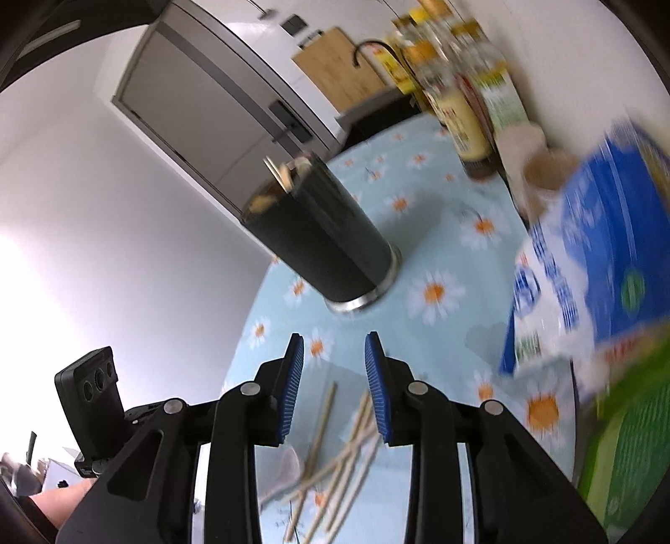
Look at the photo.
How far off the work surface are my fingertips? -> around 11.7cm
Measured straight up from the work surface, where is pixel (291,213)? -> around 14.2cm
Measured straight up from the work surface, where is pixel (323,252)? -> around 9.0cm
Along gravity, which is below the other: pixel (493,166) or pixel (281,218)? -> pixel (493,166)
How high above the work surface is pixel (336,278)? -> around 5.3cm
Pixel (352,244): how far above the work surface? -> around 7.4cm
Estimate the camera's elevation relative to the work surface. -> around 21.1cm
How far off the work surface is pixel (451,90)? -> around 13.1cm
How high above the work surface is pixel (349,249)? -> around 7.3cm
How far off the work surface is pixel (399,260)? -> around 0.0cm
